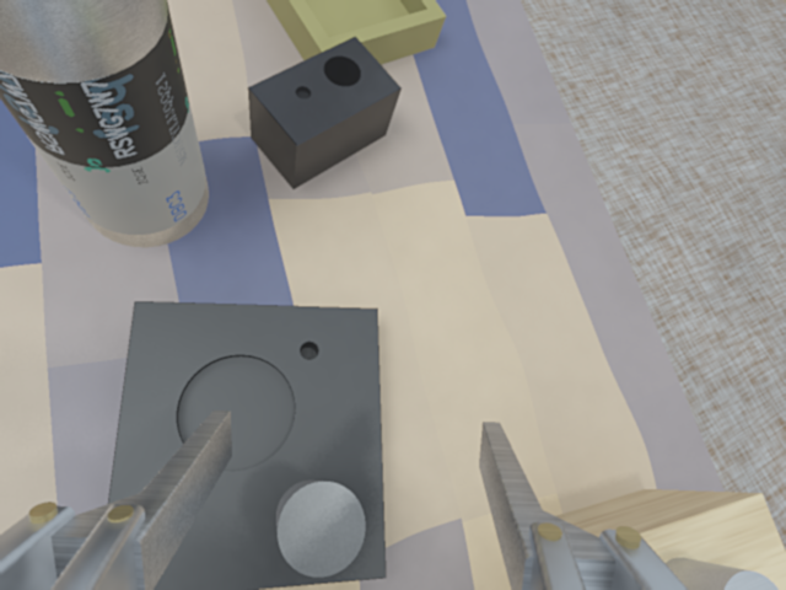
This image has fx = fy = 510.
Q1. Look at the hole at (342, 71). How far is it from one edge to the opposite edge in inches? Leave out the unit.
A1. 0.8

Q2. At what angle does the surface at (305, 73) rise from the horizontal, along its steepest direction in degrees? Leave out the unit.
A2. 0

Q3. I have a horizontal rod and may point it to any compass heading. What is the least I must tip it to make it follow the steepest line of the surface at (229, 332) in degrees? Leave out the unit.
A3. 0

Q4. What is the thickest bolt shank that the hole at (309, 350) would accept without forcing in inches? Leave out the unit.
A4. 0.4

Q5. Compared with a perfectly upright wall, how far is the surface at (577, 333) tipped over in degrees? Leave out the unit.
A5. 90

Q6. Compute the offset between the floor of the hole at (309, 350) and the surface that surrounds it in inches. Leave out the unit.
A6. 0.5

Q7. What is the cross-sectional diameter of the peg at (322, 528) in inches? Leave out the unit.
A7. 1.1

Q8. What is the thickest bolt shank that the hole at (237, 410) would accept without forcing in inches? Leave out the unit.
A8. 2.0

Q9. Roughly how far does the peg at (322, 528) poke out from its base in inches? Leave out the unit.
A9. 2.4

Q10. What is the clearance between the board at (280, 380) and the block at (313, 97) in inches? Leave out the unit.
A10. 3.0

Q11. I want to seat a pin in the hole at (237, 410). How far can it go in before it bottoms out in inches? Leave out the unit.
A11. 0.2

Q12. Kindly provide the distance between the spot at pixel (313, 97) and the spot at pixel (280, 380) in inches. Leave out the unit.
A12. 5.7

